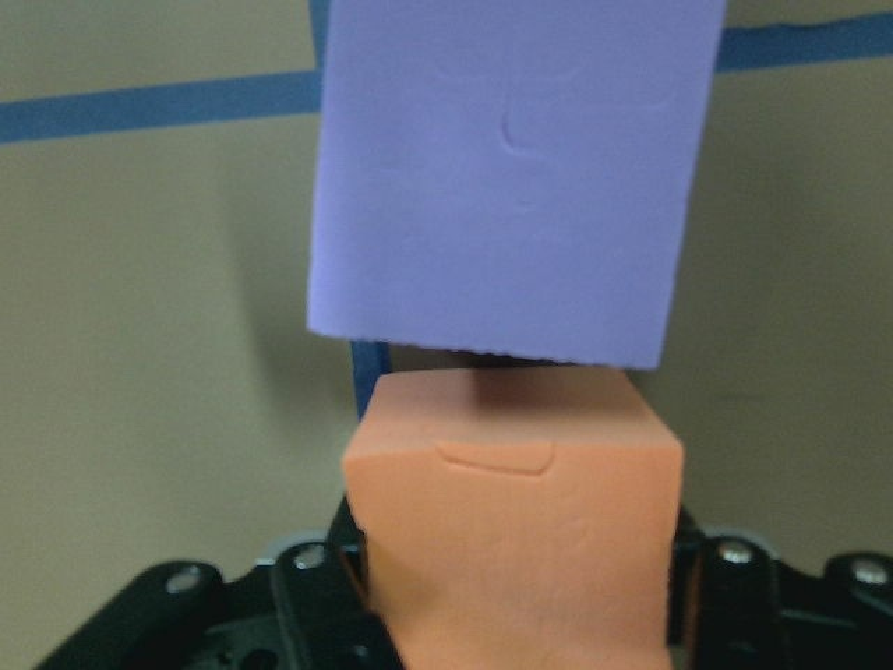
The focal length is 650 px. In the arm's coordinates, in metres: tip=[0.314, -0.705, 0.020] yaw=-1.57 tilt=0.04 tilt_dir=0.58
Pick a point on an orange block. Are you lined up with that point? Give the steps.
Orange block: at (512, 518)
Spot straight below the gripper: (505, 491)
Offset right in the image ~ 0.000 m
Offset up in the image ~ 0.013 m (as if seen from straight overhead; perspective puts the point's pixel below the landing spot)
Image right, in the arm's axes = (cos(yaw), sin(yaw)) = (cos(-1.57), sin(-1.57)) = (0.001, -1.000)
Image up, in the arm's axes = (-sin(yaw), cos(yaw)) = (1.000, 0.001)
Move = offset right * image right + offset up * image up = 0.000 * (0.001, -1.000) + 0.013 * (1.000, 0.001) = (0.013, 0.000) m
New position = tip + move = (0.314, -0.705) + (0.013, 0.000) = (0.327, -0.705) m
Length of the move = sqrt(0.013**2 + 0.000**2) = 0.013 m
Lined up (within 0.02 m)? 0.013 < 0.02, so yes
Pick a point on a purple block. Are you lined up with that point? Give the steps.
Purple block: at (509, 175)
Spot straight below the gripper: (505, 491)
Offset right in the image ~ 0.000 m
Offset up in the image ~ 0.072 m
Image right, in the arm's axes = (cos(yaw), sin(yaw)) = (cos(-1.57), sin(-1.57)) = (0.001, -1.000)
Image up, in the arm's axes = (-sin(yaw), cos(yaw)) = (1.000, 0.001)
Move = offset right * image right + offset up * image up = 0.000 * (0.001, -1.000) + 0.072 * (1.000, 0.001) = (0.072, 0.000) m
New position = tip + move = (0.314, -0.705) + (0.072, 0.000) = (0.386, -0.705) m
Length of the move = sqrt(0.072**2 + 0.000**2) = 0.072 m
Lined up (within 0.02 m)? 0.072 >= 0.02, so no
